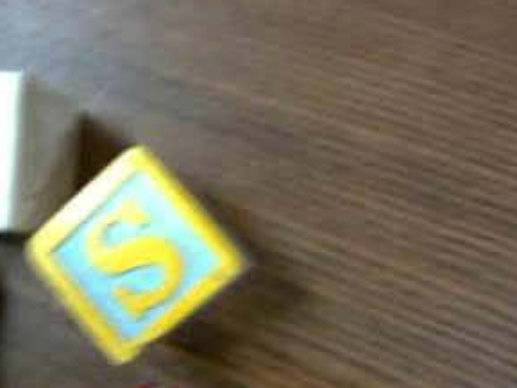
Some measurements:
What depth does the camera see the yellow-topped cube at (x=131, y=254) at?
Roughly 10.6 cm.
Grasp planning: width of the yellow-topped cube at (x=131, y=254)?
Roughly 3.1 cm.
